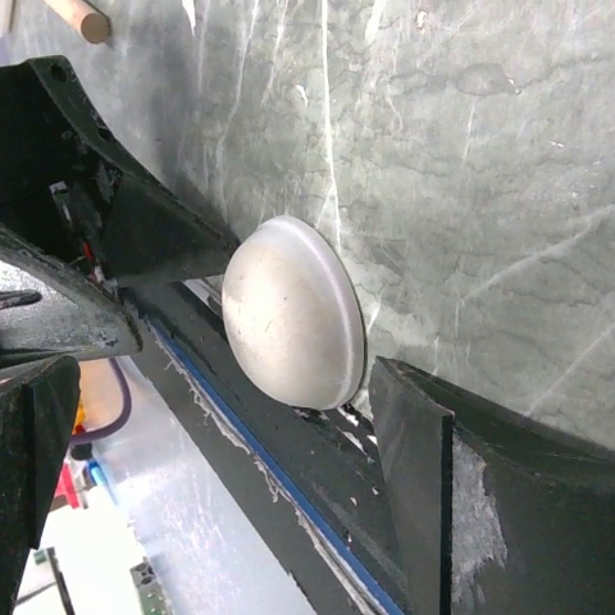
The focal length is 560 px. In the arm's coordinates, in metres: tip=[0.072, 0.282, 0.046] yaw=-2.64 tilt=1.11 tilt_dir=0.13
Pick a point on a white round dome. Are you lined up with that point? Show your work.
White round dome: at (294, 326)
Spot straight below the gripper: (312, 345)
Gap right in the picture ~ -0.006 m
Gap up in the picture ~ 0.003 m
Picture right, in the arm's axes = (cos(yaw), sin(yaw)) = (cos(-2.64), sin(-2.64)) = (-0.877, -0.481)
Picture up, in the arm's axes = (-sin(yaw), cos(yaw)) = (0.481, -0.877)
Move = gap right * picture right + gap up * picture up = -0.006 * (-0.877, -0.481) + 0.003 * (0.481, -0.877) = (0.007, 0.000) m
Goal = tip + move = (0.072, 0.282) + (0.007, 0.000) = (0.079, 0.282) m
Distance to move = sqrt(0.007**2 + 0.000**2) = 0.007 m
Lined up (within 0.02 m)? 0.007 < 0.02, so yes
